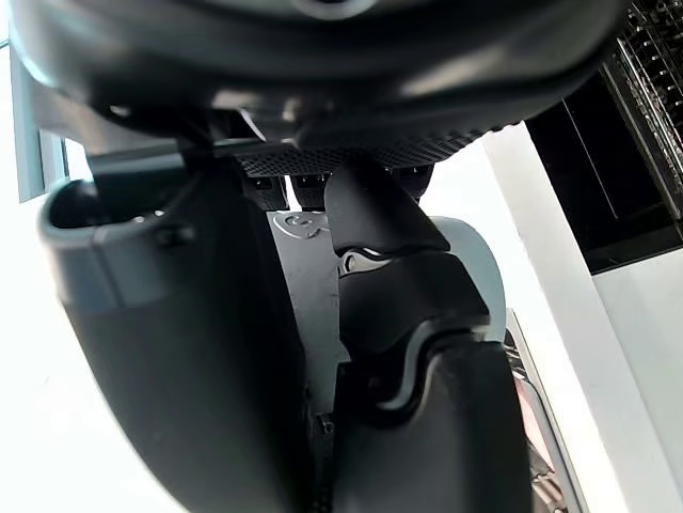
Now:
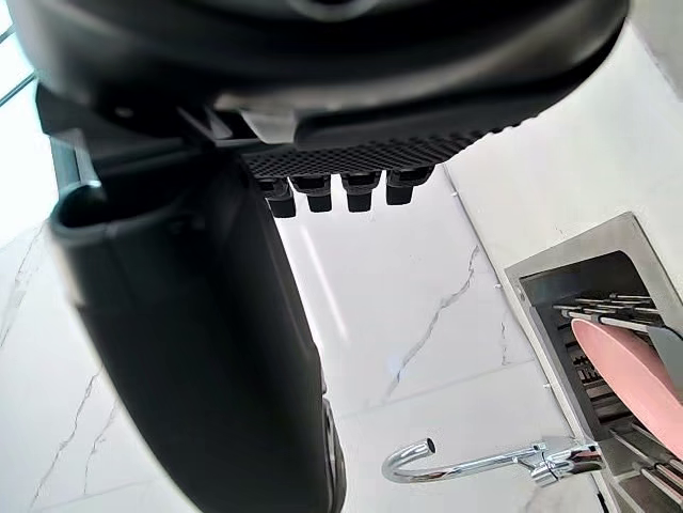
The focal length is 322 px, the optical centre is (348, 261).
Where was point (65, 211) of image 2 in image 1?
on the gripper
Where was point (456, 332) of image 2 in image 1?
hidden
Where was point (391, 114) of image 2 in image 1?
on the gripper
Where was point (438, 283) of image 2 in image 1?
hidden
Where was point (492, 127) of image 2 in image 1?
on the gripper
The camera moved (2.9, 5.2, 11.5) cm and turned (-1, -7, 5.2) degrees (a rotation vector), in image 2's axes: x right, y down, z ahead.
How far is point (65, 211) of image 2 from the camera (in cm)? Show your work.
Same point in image 1: it moves with the camera, so can't triangulate
Depth: about 4.8 cm
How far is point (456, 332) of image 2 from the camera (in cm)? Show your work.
Same point in image 1: hidden, so can't triangulate
Depth: about 65.3 cm
